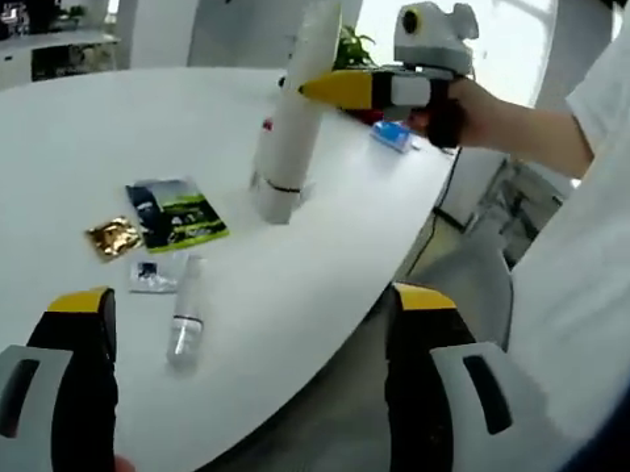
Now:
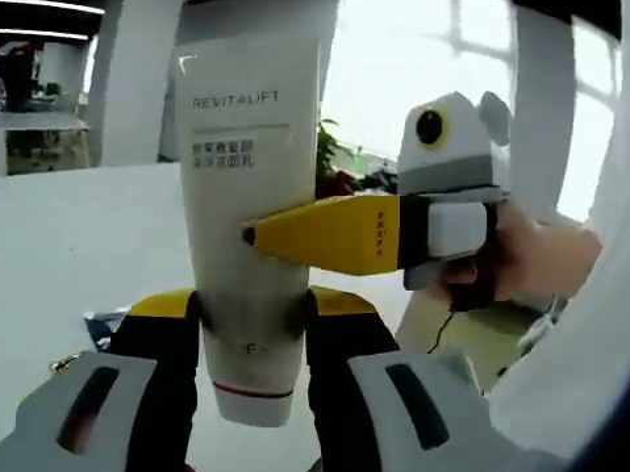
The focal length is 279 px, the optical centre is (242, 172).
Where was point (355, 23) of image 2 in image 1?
out of view
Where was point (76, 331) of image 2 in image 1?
[115, 200]
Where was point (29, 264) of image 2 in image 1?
[68, 146]
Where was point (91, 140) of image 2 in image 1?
[119, 53]
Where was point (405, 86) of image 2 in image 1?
hidden
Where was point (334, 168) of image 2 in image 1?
hidden
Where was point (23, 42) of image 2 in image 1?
out of view
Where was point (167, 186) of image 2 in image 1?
[204, 84]
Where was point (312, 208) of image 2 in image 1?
moved
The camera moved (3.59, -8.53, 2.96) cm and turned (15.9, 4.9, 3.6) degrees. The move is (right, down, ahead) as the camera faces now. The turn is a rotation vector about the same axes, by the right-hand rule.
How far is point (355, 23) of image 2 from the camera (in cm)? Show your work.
In image 1: out of view, so can't triangulate
Estimated depth ≈ 210.7 cm
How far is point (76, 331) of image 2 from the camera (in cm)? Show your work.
In image 1: (115, 200)
Lens distortion: too large to triangulate
Estimated depth ≈ 31.7 cm
